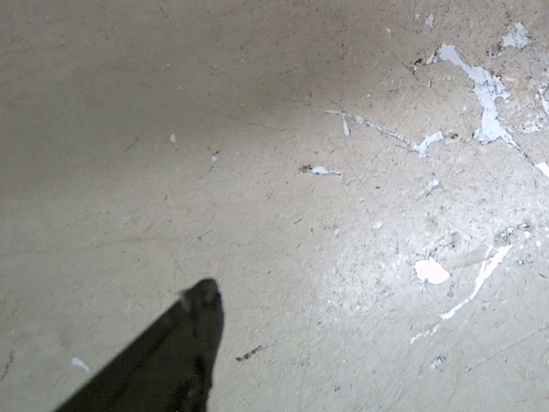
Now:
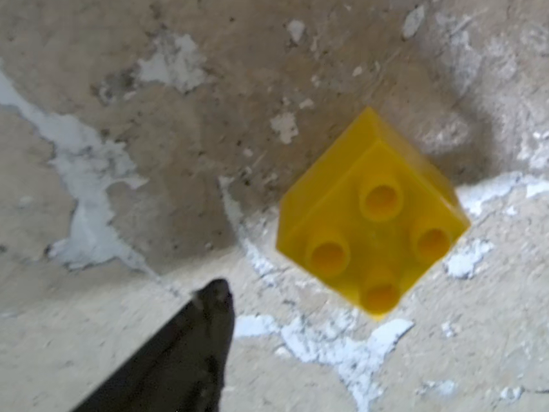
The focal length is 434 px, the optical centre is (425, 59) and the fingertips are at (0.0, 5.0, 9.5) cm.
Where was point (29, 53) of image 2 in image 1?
[464, 41]
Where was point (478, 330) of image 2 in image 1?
out of view
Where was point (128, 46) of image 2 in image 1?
[498, 32]
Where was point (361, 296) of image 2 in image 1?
out of view
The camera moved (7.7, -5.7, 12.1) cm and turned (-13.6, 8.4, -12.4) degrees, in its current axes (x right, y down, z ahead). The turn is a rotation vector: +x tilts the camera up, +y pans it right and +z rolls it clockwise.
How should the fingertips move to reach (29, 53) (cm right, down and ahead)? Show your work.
In image 1: (464, 41)
Lens distortion: small
With the camera's turn undone = (464, 41) rotated by (13.6, -8.4, 12.4) degrees = (415, -62)
Shift in x = 415 - 29 = 386 px
Pixels from centre = 415 - 425 = -10 px
Depth = (focal length · move right - pixels from centre · move ahead) / shift = (434 · 7.7 - (-10) · 12.1) / 386 = (3341.8 - (-121)) / 386 = 3462.8 / 386 = 9.0 cm
Right of the camera = (x - centre x) · depth / focal length = (29 - 425) · 9.0 / 434 = -8.2 cm
Down from the camera = (y - centre y) · depth / focal length = (53 - 59) · 9.0 / 434 = -0.1 cm
Offset = (right, down, depth) - fingertips = (-8.2, -0.1, 9.0) - (0.0, 5.0, 9.5) = (-8.2, -5.1, -0.5) cm
Would closing now pinch that exact spot? no
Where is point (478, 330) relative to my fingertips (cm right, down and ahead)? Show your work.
In image 1: out of view, so can't triangulate
Depth ≈ 13.7 cm
Right of the camera ≈ 1.7 cm
Down from the camera ≈ 8.0 cm
Offset = (right, down, depth) - fingertips = (1.7, 8.0, 13.7) - (0.0, 5.0, 9.5) = (1.7, 3.0, 4.2) cm
Would closing now pinch that exact spot? no
